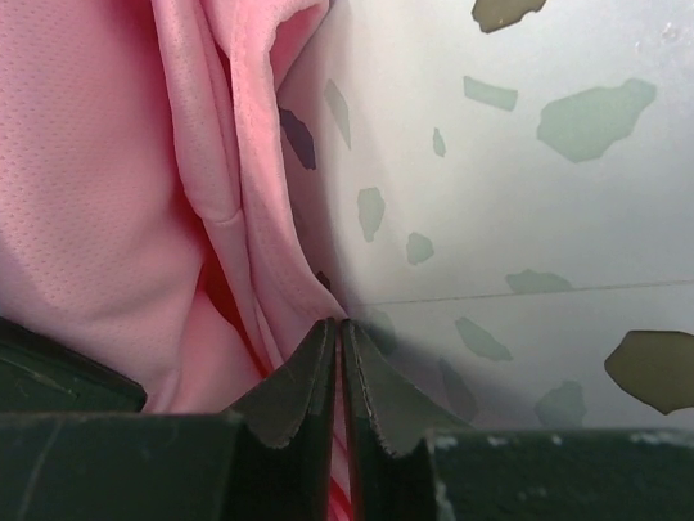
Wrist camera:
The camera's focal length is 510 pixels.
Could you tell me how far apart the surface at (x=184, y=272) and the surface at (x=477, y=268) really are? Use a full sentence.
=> Between the surface at (x=184, y=272) and the surface at (x=477, y=268), the distance is 2.7 inches.
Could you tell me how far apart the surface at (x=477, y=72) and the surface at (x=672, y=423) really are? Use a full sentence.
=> Between the surface at (x=477, y=72) and the surface at (x=672, y=423), the distance is 2.5 inches.
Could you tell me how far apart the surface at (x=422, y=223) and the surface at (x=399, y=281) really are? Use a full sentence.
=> Between the surface at (x=422, y=223) and the surface at (x=399, y=281), the distance is 0.8 inches.
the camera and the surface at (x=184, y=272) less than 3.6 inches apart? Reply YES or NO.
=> NO.
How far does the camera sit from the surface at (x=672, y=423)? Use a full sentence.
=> The distance from the camera to the surface at (x=672, y=423) is 3.1 inches.
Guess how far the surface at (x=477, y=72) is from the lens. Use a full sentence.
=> From where the picture was taken, the surface at (x=477, y=72) is about 3.2 inches away.
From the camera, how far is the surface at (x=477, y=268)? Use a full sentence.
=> Along the camera's viewing axis, the surface at (x=477, y=268) is 3.9 inches out.
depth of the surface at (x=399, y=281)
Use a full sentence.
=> From where the picture was taken, the surface at (x=399, y=281) is about 4.8 inches away.
